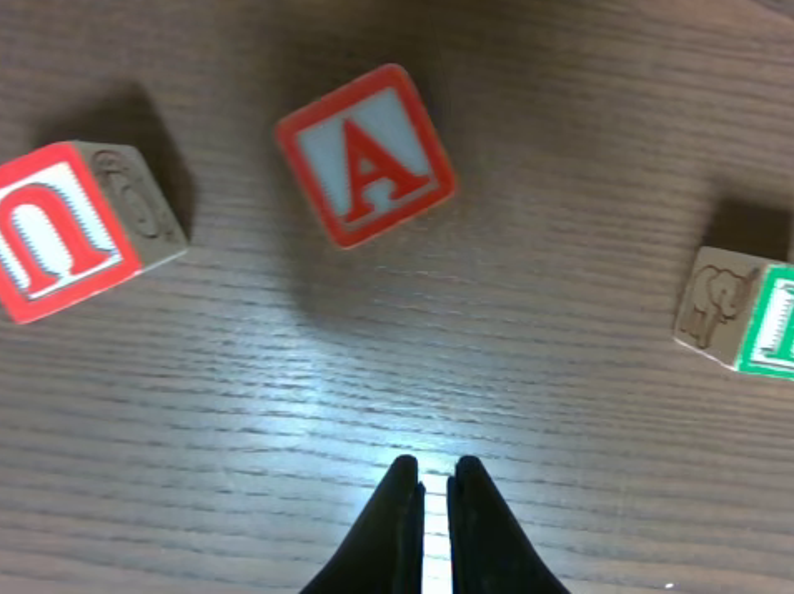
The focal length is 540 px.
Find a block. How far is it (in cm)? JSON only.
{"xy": [64, 222], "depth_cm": 11.1}
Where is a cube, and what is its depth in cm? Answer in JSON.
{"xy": [769, 313], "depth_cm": 13.2}
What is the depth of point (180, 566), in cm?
16.5
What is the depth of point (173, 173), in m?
0.14
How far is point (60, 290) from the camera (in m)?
0.11
